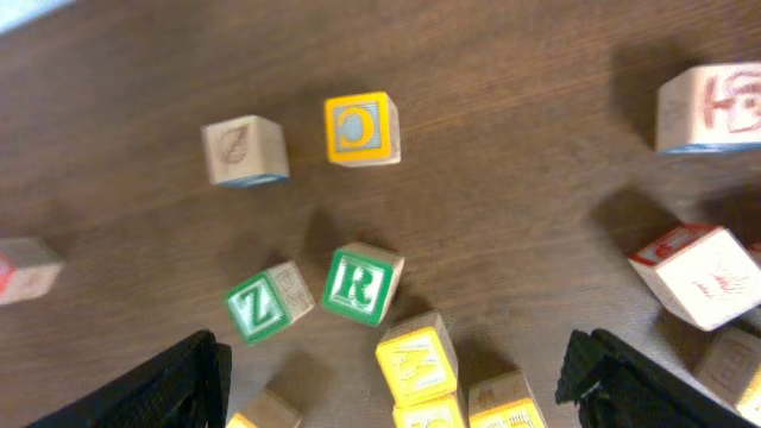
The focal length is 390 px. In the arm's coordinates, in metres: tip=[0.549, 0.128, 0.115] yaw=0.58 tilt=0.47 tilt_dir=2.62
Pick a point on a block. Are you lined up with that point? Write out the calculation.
Block: pixel (365, 266)
Where the gripper would land: (427, 274)
Offset right in the image ≈ -0.027 m
Offset up in the image ≈ 0.008 m
Image right, in the arm's axes = (cos(yaw), sin(yaw)) = (cos(0.58), sin(0.58)) = (0.836, 0.548)
Image up, in the arm's axes = (-sin(yaw), cos(yaw)) = (-0.548, 0.836)
Move = offset right * image right + offset up * image up = -0.027 * (0.836, 0.548) + 0.008 * (-0.548, 0.836) = (-0.027, -0.008) m
Target = tip + move = (0.549, 0.128) + (-0.027, -0.008) = (0.522, 0.120) m
Length of the move = sqrt((-0.027)^2 + (-0.008)^2) = 0.028 m
Lined up (within 0.02 m)? 0.028 >= 0.02, so no
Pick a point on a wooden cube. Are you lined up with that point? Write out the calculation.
Wooden cube: pixel (416, 356)
Where the gripper would land: (427, 274)
Offset right in the image ≈ -0.002 m
Offset up in the image ≈ -0.032 m
Image right, in the arm's axes = (cos(yaw), sin(yaw)) = (cos(0.58), sin(0.58)) = (0.836, 0.548)
Image up, in the arm's axes = (-sin(yaw), cos(yaw)) = (-0.548, 0.836)
Move = offset right * image right + offset up * image up = -0.002 * (0.836, 0.548) + (-0.032) * (-0.548, 0.836) = (0.016, -0.028) m
Target = tip + move = (0.549, 0.128) + (0.016, -0.028) = (0.565, 0.100) m
Length of the move = sqrt(0.016^2 + (-0.028)^2) = 0.032 m
Lined up (within 0.02 m)? 0.032 >= 0.02, so no
